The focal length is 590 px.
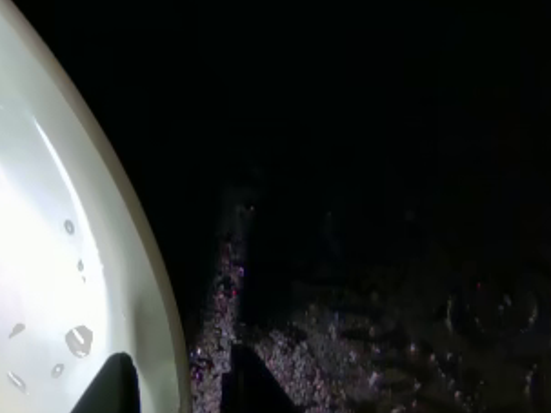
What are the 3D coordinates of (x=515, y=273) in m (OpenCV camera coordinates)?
(0.037, 0.011, 0.103)

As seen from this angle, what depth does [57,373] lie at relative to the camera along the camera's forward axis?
105 mm

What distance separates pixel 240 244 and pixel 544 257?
0.048 m

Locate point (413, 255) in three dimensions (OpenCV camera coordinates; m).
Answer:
(0.021, 0.008, 0.101)

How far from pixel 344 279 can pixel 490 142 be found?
0.101 ft

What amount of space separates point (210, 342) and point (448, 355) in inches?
1.61

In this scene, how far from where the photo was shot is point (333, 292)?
0.104m

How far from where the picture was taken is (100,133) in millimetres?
89

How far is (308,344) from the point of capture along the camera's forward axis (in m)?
0.108

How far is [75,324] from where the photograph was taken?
10.1 centimetres

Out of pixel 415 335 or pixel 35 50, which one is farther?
pixel 415 335

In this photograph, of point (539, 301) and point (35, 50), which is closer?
point (35, 50)

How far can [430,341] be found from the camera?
0.108 metres

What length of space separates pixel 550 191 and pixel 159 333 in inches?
2.55

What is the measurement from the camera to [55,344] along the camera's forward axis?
0.336 ft

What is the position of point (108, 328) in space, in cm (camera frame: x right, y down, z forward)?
(-2.9, 2.1, 10.1)

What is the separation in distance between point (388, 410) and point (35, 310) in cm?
6.6

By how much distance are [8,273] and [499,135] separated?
8.2 centimetres

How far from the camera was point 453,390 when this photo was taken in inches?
4.43

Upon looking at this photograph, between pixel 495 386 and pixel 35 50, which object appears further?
pixel 495 386

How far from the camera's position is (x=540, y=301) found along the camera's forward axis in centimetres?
10.5
